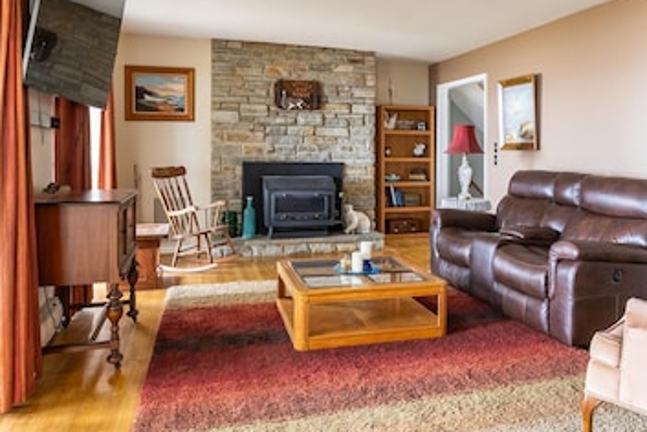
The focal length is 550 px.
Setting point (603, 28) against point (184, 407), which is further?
point (603, 28)

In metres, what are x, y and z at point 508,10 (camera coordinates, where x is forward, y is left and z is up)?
(4.41, -1.60, 1.78)

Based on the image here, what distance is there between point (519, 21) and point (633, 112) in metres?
1.49

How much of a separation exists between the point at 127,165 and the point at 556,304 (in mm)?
4771

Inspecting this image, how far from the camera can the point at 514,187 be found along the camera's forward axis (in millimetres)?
4735

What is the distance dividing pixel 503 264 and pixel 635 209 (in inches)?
36.1

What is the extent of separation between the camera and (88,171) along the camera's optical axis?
411 centimetres

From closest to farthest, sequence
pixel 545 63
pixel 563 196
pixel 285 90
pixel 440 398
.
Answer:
pixel 440 398 → pixel 563 196 → pixel 545 63 → pixel 285 90

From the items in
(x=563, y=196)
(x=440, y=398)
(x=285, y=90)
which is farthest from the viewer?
(x=285, y=90)

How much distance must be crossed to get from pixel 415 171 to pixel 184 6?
12.5ft

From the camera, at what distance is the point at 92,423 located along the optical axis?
2.48 metres

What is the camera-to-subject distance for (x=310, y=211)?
626cm

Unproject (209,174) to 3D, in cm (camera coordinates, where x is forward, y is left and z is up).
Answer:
(635, 125, 49)

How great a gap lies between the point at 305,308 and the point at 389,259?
38.4 inches

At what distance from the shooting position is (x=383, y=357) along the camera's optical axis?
3035 mm

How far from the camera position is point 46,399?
2717mm

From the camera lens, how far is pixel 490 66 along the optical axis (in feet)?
19.1

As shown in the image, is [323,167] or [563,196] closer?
[563,196]

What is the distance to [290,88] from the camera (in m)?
6.29

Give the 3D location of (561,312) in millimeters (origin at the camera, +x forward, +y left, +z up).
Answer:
(3064, -1371, -545)

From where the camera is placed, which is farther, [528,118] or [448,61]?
[448,61]

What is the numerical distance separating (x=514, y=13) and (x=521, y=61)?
814 millimetres

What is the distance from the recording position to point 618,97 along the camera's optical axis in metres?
3.99
